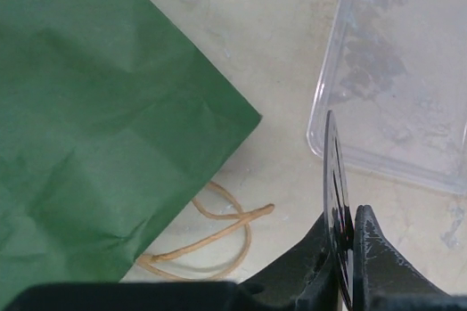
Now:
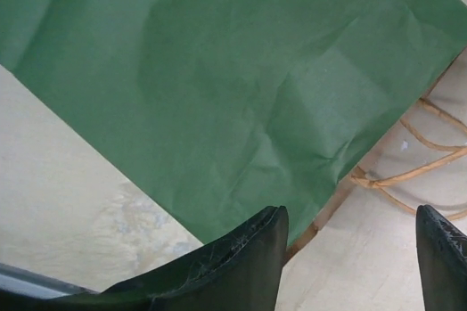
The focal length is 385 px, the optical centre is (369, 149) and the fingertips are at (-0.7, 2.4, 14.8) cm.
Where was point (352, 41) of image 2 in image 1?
[150, 123]
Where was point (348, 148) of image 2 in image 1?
[146, 226]
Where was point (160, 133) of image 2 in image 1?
out of view
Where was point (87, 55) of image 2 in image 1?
out of view
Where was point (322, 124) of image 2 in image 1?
[114, 203]
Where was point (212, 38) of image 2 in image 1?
out of view
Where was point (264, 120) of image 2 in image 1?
[27, 202]
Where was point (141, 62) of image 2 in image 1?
out of view
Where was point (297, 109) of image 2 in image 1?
[82, 188]
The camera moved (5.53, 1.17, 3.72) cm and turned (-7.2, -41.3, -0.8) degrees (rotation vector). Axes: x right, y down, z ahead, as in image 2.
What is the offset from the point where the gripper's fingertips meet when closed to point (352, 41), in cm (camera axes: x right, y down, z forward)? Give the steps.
In image 1: (150, 123)
Lens distortion: small
With the camera's turn undone = (150, 123) rotated by (7.2, 41.3, 0.8) degrees = (449, 77)
Parallax in x = 449 - 352 = 97 px
Pixels from centre = 449 - 369 = 80 px
Depth = (focal length * move right - pixels from centre * move ahead) / parallax = (385 * 5.53 - 80 * 3.72) / 97 = (2129.05 - 297.6) / 97 = 1831.45 / 97 = 18.9 cm
Right of the camera = (x - centre x) * depth / focal length = (352 - 369) * 18.9 / 385 = -0.8 cm
Down from the camera = (y - centre y) * depth / focal length = (41 - 149) * 18.9 / 385 = -5.3 cm
From the fingertips = (right, down, depth) - fingertips = (-0.8, -5.3, 18.9) - (-0.7, 2.4, 14.8) = (-0.1, -7.7, 4.1) cm
Between the fingers? no
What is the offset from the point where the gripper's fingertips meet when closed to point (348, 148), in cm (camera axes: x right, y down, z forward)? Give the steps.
In image 1: (146, 226)
Lens distortion: small
With the camera's turn undone = (146, 226) rotated by (7.2, 41.3, 0.8) degrees = (446, 168)
Parallax in x = 446 - 348 = 98 px
Pixels from centre = 446 - 369 = 77 px
Depth = (focal length * move right - pixels from centre * move ahead) / parallax = (385 * 5.53 - 77 * 3.72) / 98 = (2129.05 - 286.44) / 98 = 1842.61 / 98 = 18.8 cm
Right of the camera = (x - centre x) * depth / focal length = (348 - 369) * 18.8 / 385 = -1.0 cm
Down from the camera = (y - centre y) * depth / focal length = (148 - 149) * 18.8 / 385 = 0.0 cm
From the fingertips = (right, down, depth) - fingertips = (-1.0, 0.0, 18.8) - (-0.7, 2.4, 14.8) = (-0.3, -2.4, 4.0) cm
Between the fingers? no
